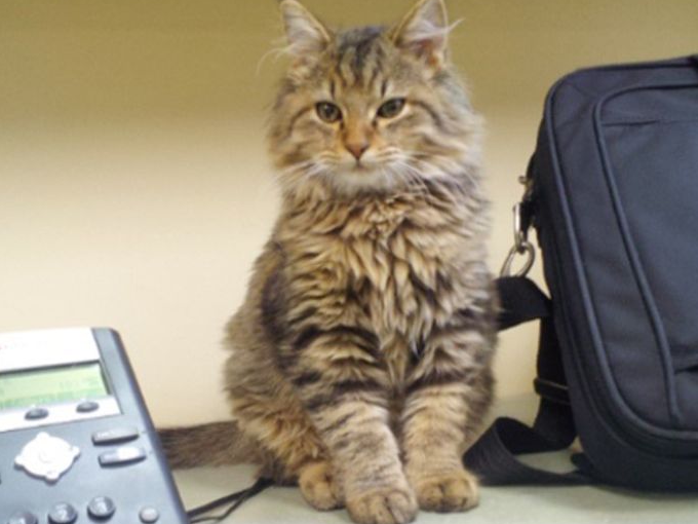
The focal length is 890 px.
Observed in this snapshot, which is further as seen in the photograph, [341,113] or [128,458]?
[341,113]

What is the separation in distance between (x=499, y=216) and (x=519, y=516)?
0.48 m

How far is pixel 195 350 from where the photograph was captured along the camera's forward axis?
3.37 feet

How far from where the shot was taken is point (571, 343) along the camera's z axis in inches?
30.7

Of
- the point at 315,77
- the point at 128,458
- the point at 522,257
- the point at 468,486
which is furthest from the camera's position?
the point at 522,257

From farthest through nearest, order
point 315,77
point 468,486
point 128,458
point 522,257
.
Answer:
point 522,257 > point 315,77 > point 468,486 > point 128,458

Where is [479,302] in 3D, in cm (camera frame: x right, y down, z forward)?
(12, 4, 84)

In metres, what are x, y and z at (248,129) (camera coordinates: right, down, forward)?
(-0.12, -0.15, 1.02)

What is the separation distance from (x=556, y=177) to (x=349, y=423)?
29 cm

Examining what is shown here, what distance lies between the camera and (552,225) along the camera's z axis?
82cm

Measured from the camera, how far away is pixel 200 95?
100 cm

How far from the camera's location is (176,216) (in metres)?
1.00

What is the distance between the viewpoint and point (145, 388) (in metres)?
1.01

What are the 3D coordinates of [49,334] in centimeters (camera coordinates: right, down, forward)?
(-25, 6, 73)

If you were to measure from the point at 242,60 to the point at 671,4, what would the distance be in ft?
1.88

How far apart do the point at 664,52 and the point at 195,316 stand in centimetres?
71

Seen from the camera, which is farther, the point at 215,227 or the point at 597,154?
the point at 215,227

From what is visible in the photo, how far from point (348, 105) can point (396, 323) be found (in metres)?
0.22

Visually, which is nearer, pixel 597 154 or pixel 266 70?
pixel 597 154

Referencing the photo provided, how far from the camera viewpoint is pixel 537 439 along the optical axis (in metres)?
0.90

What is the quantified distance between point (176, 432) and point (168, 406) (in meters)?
0.08

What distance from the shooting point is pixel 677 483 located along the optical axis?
748 mm

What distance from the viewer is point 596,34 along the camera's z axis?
1147 millimetres
